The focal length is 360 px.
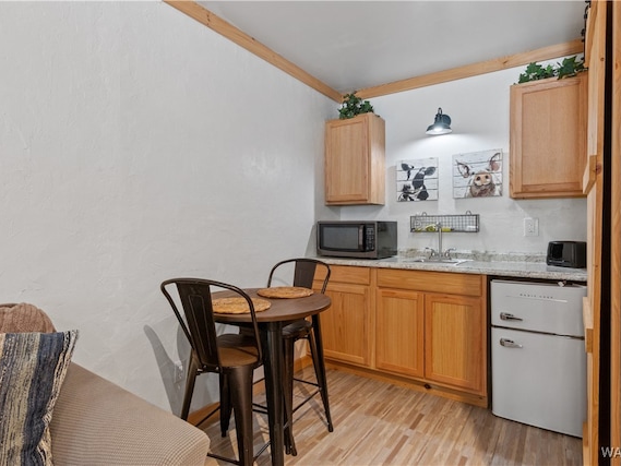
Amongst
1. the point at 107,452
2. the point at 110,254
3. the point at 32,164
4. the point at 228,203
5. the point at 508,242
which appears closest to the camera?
the point at 107,452

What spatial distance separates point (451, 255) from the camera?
311 centimetres

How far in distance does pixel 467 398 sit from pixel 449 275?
0.87 metres

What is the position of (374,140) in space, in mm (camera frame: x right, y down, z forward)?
(581, -839, 3249)

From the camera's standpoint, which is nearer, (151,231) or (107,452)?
(107,452)

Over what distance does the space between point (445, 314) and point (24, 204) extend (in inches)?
97.3

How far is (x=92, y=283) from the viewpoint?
1656 mm

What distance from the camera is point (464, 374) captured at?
96.8 inches

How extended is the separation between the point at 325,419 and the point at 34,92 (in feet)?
7.53

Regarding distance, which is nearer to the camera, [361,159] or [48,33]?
[48,33]

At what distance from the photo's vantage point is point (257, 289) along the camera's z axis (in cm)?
229

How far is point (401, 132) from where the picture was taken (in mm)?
3381

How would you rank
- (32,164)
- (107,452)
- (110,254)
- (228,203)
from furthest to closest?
(228,203), (110,254), (32,164), (107,452)

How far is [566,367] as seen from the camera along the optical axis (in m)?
2.07

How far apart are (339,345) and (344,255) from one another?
75cm

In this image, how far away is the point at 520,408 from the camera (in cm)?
221

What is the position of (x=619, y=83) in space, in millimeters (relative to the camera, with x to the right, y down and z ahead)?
(778, -377, 918)

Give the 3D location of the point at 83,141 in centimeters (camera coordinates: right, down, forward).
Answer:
(-105, -42, 163)

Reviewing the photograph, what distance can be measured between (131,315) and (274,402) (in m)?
0.85

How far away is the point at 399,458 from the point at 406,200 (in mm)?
2131

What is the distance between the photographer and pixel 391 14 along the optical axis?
2276 millimetres

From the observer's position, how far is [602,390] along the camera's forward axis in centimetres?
118

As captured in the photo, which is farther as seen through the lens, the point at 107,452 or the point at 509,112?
the point at 509,112
